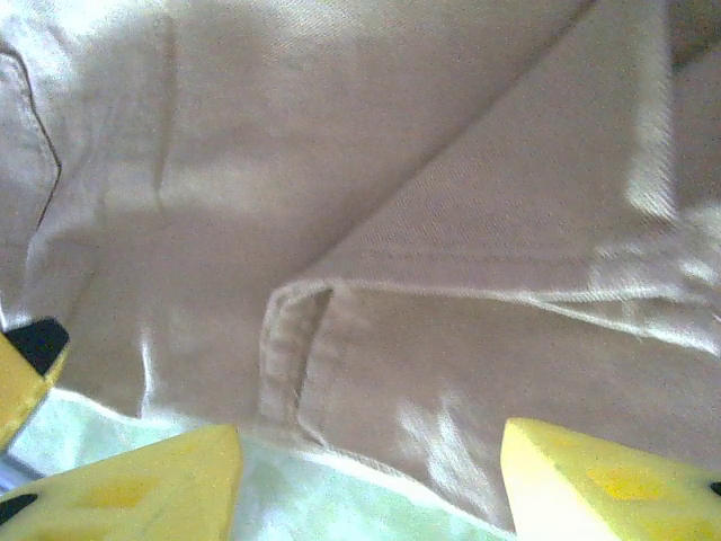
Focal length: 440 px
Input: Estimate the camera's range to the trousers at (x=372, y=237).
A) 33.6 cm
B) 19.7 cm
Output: B
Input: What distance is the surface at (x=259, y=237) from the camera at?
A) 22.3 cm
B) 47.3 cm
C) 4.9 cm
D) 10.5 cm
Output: A
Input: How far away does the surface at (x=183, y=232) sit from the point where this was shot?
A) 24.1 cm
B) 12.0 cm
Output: A
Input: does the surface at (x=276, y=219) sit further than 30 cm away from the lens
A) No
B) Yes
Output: A
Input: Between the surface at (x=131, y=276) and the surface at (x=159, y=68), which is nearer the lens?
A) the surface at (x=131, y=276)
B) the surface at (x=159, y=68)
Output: B
